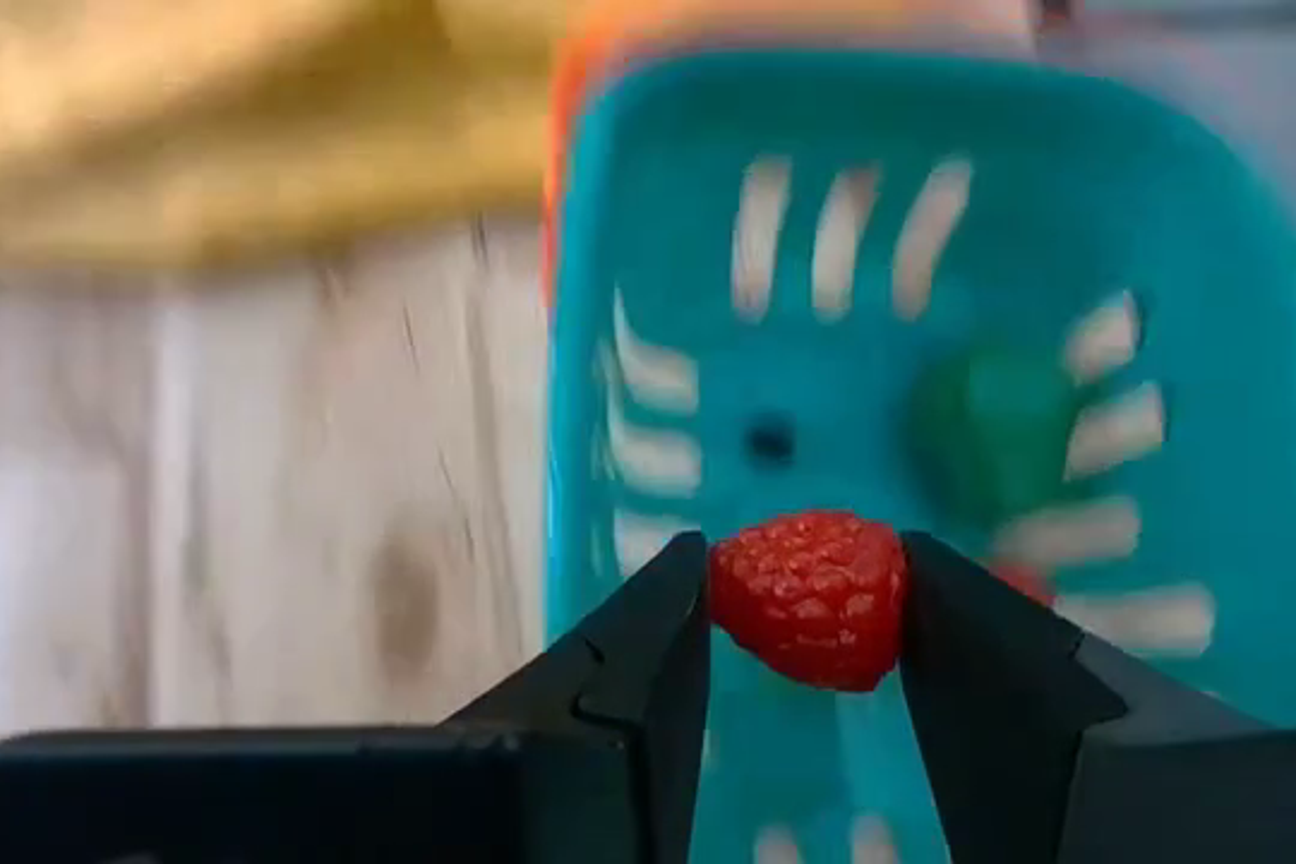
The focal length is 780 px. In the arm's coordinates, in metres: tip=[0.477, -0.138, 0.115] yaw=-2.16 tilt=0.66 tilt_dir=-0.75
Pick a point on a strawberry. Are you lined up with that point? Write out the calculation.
Strawberry: pixel (807, 596)
Spot straight below the gripper: (815, 574)
Offset right in the picture ≈ -0.003 m
Offset up in the picture ≈ -0.004 m
Picture right, in the arm's axes = (cos(yaw), sin(yaw)) = (cos(-2.16), sin(-2.16)) = (-0.556, -0.831)
Picture up, in the arm's axes = (-sin(yaw), cos(yaw)) = (0.831, -0.556)
Move = offset right * picture right + offset up * picture up = -0.003 * (-0.556, -0.831) + (-0.004) * (0.831, -0.556) = (-0.002, 0.005) m
New position = tip + move = (0.477, -0.138) + (-0.002, 0.005) = (0.475, -0.133) m
Length of the move = sqrt((-0.002)^2 + 0.005^2) = 0.005 m
Lined up (within 0.02 m)? 0.005 < 0.02, so yes
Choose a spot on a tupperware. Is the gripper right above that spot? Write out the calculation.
Tupperware: pixel (982, 361)
Spot straight below the gripper: (815, 574)
Offset right in the picture ≈ 0.069 m
Offset up in the picture ≈ 0.073 m
Picture right, in the arm's axes = (cos(yaw), sin(yaw)) = (cos(-2.16), sin(-2.16)) = (-0.556, -0.831)
Picture up, in the arm's axes = (-sin(yaw), cos(yaw)) = (0.831, -0.556)
Move = offset right * picture right + offset up * picture up = 0.069 * (-0.556, -0.831) + 0.073 * (0.831, -0.556) = (0.022, -0.098) m
New position = tip + move = (0.477, -0.138) + (0.022, -0.098) = (0.499, -0.236) m
Length of the move = sqrt(0.022^2 + (-0.098)^2) = 0.100 m
Lined up (within 0.02 m)? 0.100 >= 0.02, so no
